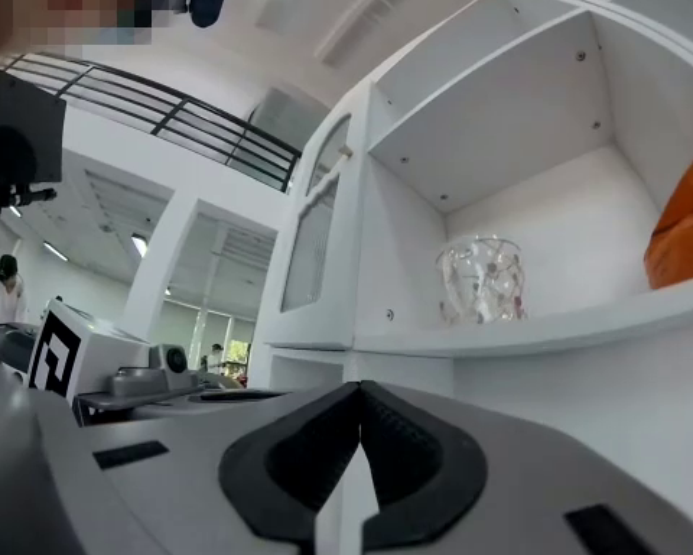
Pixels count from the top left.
From the lens, the spot at pixel (383,259) is about 296 mm away.
In camera coordinates, the spot at pixel (276,369) has a depth of 427 mm.
Going straight from the spot at pixel (332,88) to the spot at pixel (327,256) covers 4229 mm.
The distance from the camera to the spot at pixel (332,88) is 3052 mm.
The spot at pixel (295,286) lies at a distance from the spot at pixel (276,369) of about 180 mm.
The Euclidean distance from the spot at pixel (243,159) to the spot at pixel (383,259) measures 2605 mm.
